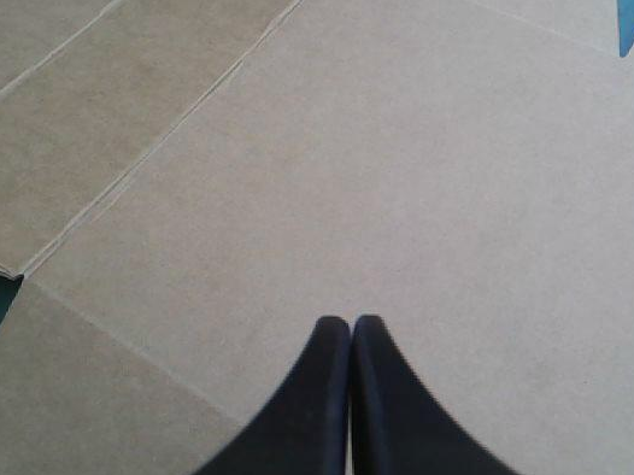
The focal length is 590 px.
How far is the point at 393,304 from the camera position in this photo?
0.859 feet

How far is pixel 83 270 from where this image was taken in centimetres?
27.3

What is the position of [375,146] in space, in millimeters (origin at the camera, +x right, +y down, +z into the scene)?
(30, -47, 305)

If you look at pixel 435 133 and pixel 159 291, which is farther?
pixel 435 133

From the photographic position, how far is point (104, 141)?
31.0cm

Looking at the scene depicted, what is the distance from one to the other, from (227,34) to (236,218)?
12.8 cm

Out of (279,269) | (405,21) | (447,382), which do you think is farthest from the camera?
(405,21)

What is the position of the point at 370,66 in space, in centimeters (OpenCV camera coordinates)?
(3.0, -9.7, 33.3)

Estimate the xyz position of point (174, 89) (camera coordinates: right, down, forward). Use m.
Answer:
(-0.078, -0.081, 0.326)

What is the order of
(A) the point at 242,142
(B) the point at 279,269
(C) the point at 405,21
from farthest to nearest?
(C) the point at 405,21
(A) the point at 242,142
(B) the point at 279,269

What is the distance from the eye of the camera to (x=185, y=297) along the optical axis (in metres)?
0.27

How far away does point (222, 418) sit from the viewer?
240 mm

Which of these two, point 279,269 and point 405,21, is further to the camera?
point 405,21

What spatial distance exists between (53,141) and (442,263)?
205 mm

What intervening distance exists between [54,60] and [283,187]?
0.16m

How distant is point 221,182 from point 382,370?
21.3 cm

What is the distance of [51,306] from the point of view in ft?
0.87

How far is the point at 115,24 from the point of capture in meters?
0.35

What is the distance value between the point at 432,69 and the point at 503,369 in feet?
0.56

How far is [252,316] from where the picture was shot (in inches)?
10.24

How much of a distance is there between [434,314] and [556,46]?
0.621 ft

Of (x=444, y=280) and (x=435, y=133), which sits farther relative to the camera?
(x=435, y=133)

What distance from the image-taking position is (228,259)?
0.27 meters
